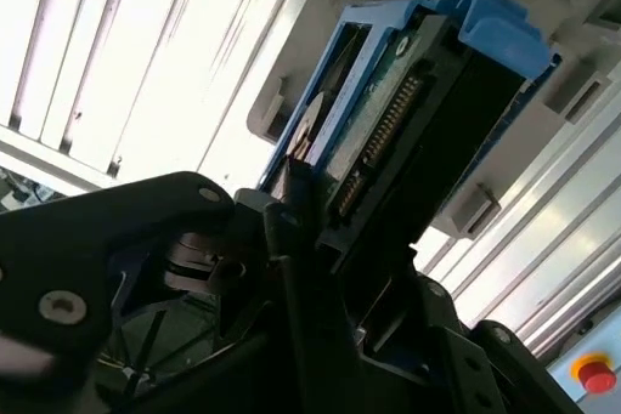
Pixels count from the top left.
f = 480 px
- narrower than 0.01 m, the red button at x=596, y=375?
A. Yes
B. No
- B
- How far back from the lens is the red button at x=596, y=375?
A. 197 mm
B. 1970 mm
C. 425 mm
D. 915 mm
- C
